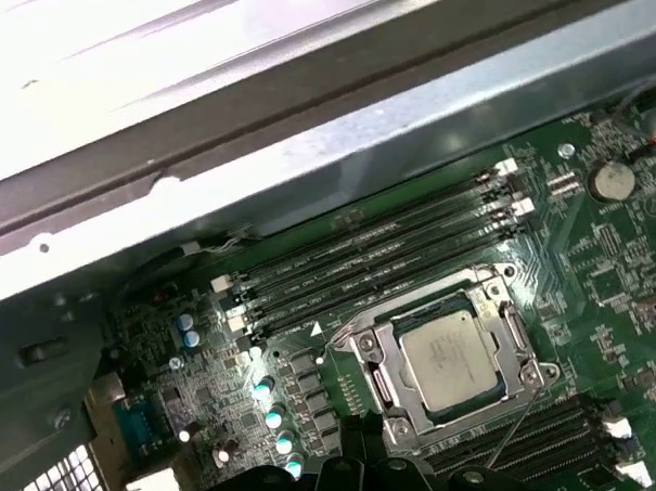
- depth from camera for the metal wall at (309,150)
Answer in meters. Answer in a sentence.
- Measured from the camera, the metal wall at (309,150) is 0.073 m away.
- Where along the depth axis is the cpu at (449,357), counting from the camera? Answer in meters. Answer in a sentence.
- In this image, the depth of the cpu at (449,357) is roughly 0.210 m.
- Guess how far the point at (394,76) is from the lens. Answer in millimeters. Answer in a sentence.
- From the lens, the point at (394,76) is about 73 mm away.
